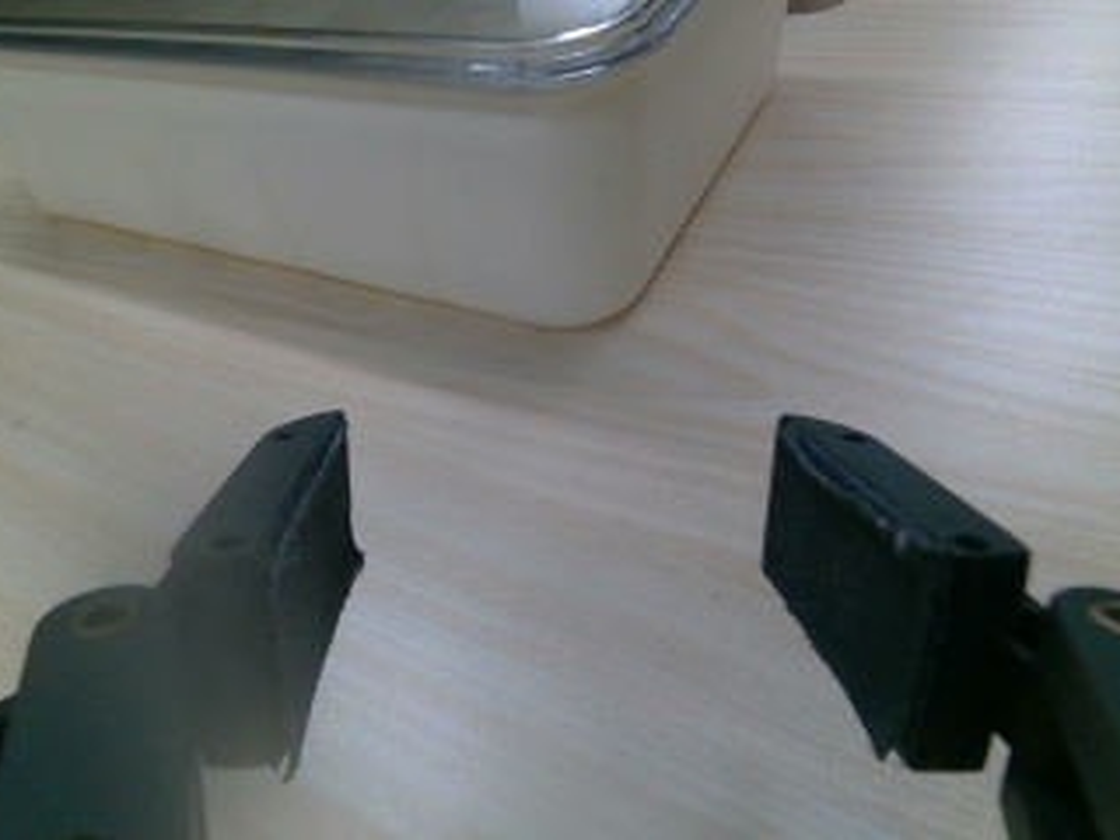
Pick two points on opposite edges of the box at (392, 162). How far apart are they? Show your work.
Real span ≈ 26.9 cm
Opposite edges: (15, 162), (722, 162)
Apparent span = 722 - 15 = 707 px
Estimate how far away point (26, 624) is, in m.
0.18
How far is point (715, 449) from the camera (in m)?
0.18
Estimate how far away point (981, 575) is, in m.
0.07
